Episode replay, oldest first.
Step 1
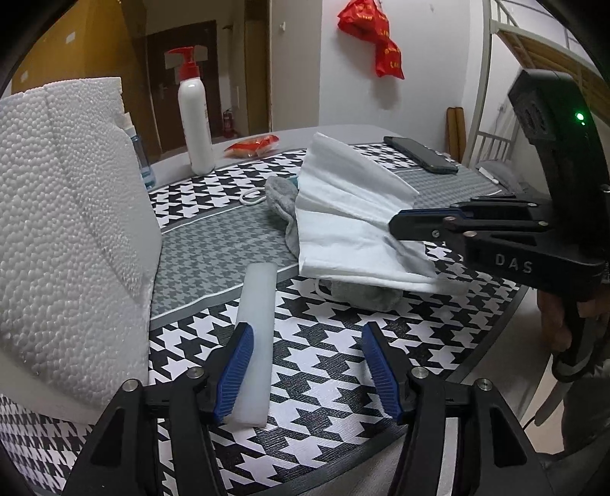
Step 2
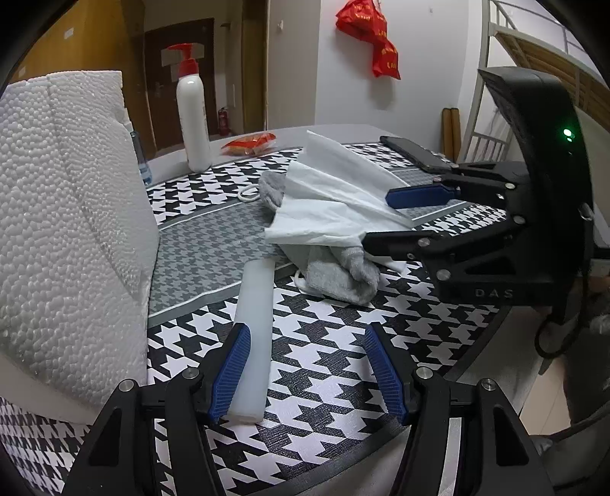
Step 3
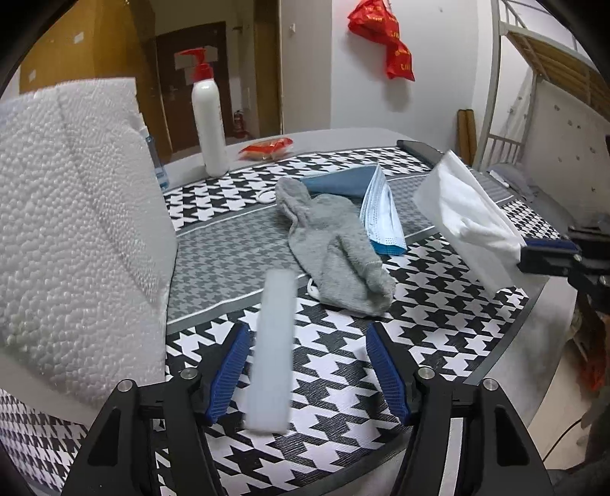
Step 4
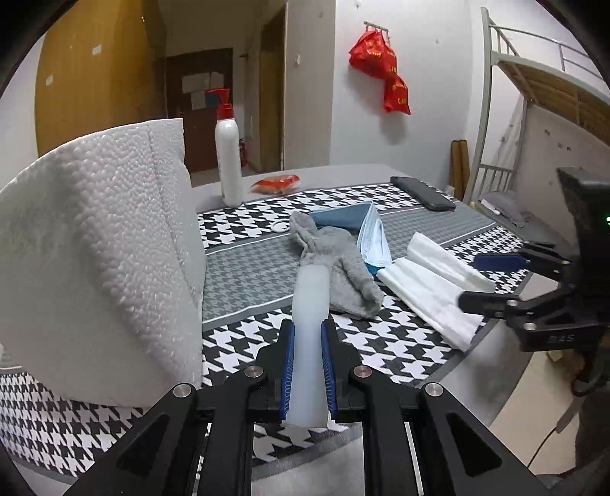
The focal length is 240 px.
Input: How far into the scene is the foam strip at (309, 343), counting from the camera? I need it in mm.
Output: It's roughly 115mm from the lens.
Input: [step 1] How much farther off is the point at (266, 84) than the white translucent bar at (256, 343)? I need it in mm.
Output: Close to 1877mm.
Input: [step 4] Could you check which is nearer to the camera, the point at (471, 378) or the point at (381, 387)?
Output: The point at (381, 387) is closest.
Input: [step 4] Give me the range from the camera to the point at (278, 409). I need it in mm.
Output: Estimated at 63mm.
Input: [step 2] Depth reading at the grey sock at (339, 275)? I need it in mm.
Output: It's about 153mm away.
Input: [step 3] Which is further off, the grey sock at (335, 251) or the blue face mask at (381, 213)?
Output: The blue face mask lies farther out.
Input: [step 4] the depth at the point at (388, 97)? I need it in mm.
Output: I'd estimate 1173mm.
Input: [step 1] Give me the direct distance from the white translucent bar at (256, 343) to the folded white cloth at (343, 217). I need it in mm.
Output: Close to 103mm.
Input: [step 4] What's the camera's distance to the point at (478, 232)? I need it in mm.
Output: That's 335mm.
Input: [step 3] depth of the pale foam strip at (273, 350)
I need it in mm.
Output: 129mm, roughly.
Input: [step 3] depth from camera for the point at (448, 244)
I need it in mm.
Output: Depth: 199mm.
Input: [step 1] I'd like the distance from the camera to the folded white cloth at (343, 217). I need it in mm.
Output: Close to 164mm.
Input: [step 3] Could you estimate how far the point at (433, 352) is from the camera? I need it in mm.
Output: 126mm.
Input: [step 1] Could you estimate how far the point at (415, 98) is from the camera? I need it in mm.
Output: It's roughly 1306mm from the lens.
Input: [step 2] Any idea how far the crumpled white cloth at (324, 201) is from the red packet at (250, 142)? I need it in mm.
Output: About 231mm.
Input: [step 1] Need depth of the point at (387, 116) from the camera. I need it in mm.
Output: 1346mm.
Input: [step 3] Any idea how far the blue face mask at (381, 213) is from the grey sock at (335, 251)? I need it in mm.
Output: 66mm
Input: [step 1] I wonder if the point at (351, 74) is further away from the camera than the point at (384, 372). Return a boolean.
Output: true
